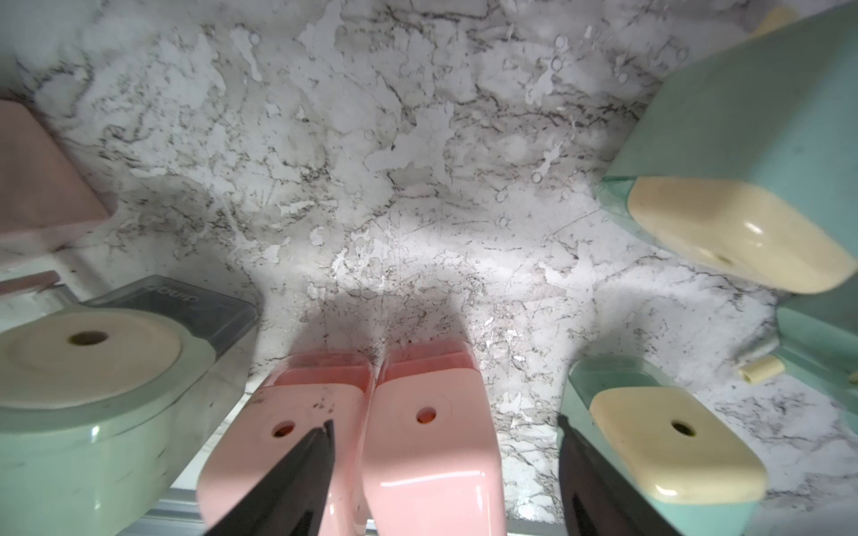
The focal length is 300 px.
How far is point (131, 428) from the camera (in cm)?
9.3
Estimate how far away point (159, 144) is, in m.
0.136
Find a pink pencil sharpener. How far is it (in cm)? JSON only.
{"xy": [433, 483], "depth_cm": 10.4}
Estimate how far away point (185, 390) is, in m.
0.108
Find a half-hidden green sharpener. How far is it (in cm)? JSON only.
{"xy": [123, 374], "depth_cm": 9.4}
